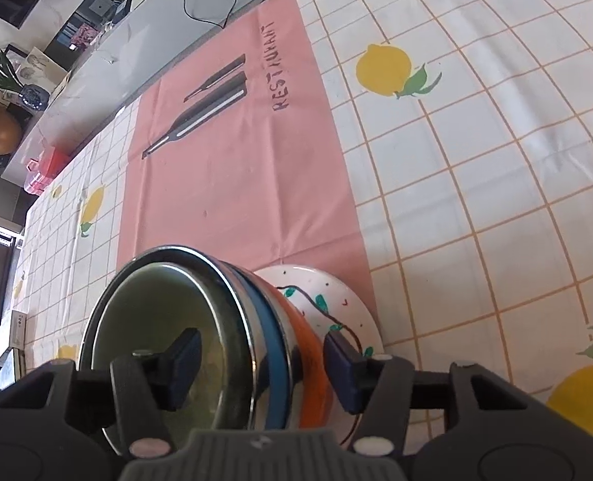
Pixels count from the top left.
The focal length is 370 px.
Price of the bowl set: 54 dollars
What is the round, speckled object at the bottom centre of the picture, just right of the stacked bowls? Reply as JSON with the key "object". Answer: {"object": "white plate"}
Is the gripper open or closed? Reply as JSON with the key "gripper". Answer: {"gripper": "open"}
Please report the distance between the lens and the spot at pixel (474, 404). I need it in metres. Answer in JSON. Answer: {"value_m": 0.067}
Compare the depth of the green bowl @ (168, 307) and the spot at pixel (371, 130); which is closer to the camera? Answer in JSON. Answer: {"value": "green bowl @ (168, 307)"}
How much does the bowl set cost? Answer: 54 dollars
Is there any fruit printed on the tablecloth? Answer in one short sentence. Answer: Yes, there are yellow lemons printed on it.
